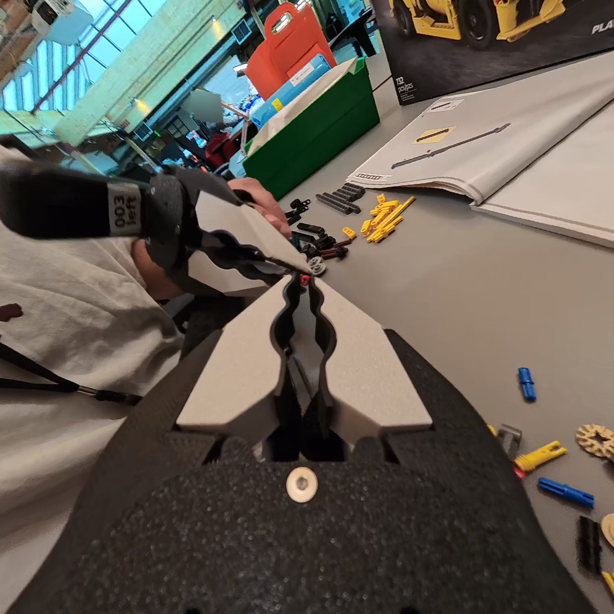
The front-to-back separation from the point at 483,174 back to the point at 138,389 is 0.071 meters.
Looking through the camera, the point at 299,82 is about 1.052 meters away.
The camera is separated from the point at 306,337 by 0.253 meters.
When the point at 485,244 and the point at 523,302 are compared by camera distance, the farther is the point at 485,244.
From where the picture was taken, the point at 462,193 is about 0.229 meters away.
